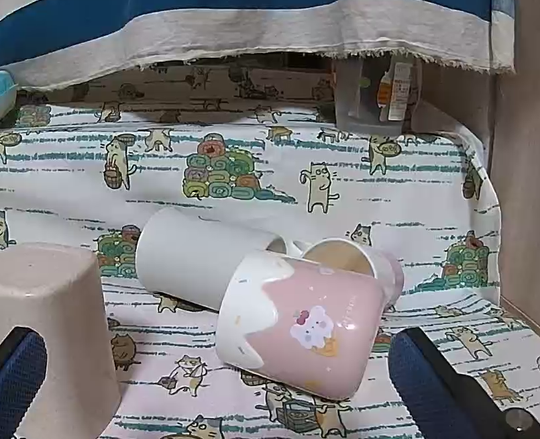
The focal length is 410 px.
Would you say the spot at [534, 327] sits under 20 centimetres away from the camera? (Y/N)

N

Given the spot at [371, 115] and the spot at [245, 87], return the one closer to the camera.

the spot at [371, 115]

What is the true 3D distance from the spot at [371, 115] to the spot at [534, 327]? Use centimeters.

27.1 centimetres

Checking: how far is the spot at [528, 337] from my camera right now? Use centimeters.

32.2 centimetres

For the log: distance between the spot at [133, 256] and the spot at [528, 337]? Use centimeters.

40.7 centimetres

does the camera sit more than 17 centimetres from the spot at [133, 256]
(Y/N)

Y

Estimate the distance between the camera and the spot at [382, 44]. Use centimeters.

32.1 centimetres

